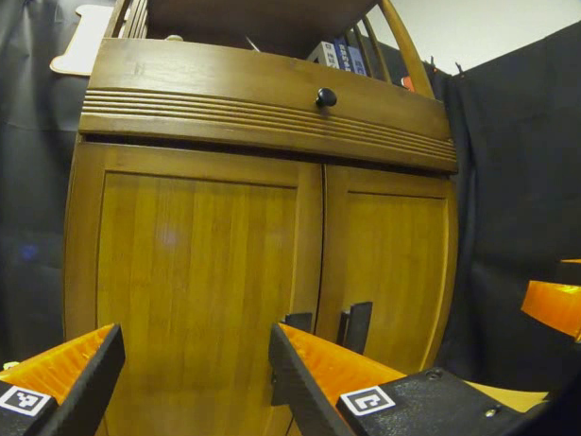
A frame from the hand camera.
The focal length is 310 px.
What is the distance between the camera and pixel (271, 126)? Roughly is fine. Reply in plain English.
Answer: The camera is separated from pixel (271, 126) by 30cm.
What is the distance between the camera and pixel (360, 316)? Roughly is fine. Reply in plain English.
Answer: The camera is separated from pixel (360, 316) by 30cm.
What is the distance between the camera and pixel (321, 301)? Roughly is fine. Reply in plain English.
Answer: The camera is separated from pixel (321, 301) by 33cm.
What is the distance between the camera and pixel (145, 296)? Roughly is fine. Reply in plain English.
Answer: The camera is separated from pixel (145, 296) by 25cm.
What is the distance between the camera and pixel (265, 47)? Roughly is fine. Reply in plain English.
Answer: The camera is separated from pixel (265, 47) by 71cm.
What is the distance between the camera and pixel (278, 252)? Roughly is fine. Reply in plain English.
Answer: The camera is separated from pixel (278, 252) by 31cm.
